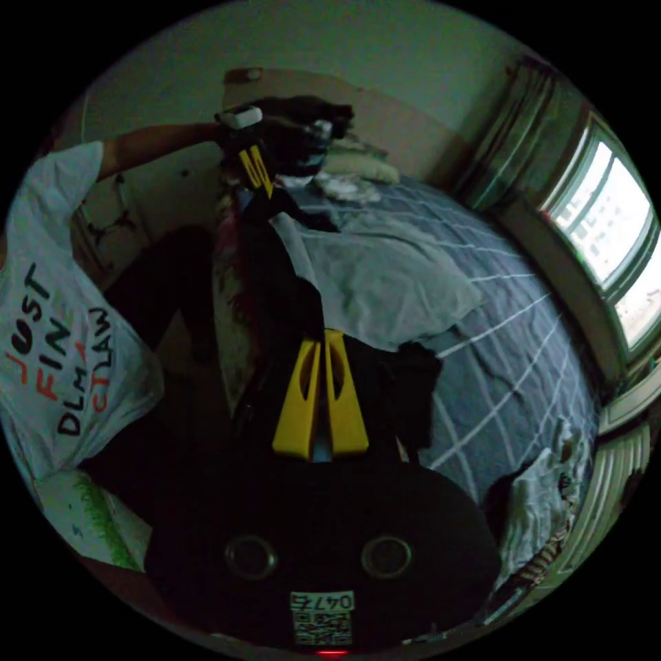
estimated depth of point x=240, y=281: 48.6 cm.
point x=381, y=191 depth from viewpoint: 106.0 cm.
point x=475, y=471 depth estimate: 36.9 cm.
camera depth of point x=447, y=250: 84.4 cm.
point x=175, y=357 z distance from camera: 90.0 cm.
point x=308, y=161 observed depth: 72.5 cm.
